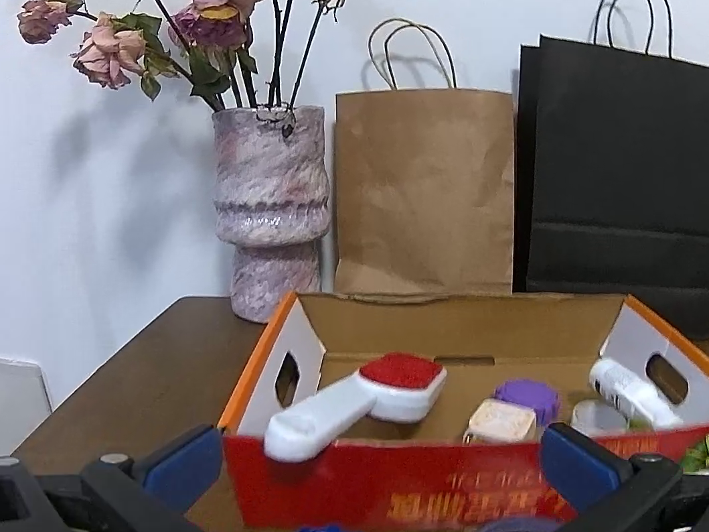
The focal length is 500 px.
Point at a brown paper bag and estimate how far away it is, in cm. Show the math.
Location: (424, 164)
Edges: (335, 156), (513, 156)
Apparent size = 513 - 335 = 178 px
True size ~ 20.5 cm
Depth = focal length * true size / apparent size = 500 * 20.5 / 178 = 57.6 cm
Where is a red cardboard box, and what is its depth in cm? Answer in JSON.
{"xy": [386, 476], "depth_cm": 24.6}
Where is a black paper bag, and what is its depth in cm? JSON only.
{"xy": [636, 137], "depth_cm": 46.3}
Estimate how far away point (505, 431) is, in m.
0.31
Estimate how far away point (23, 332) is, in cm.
72.7
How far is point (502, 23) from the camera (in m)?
0.53
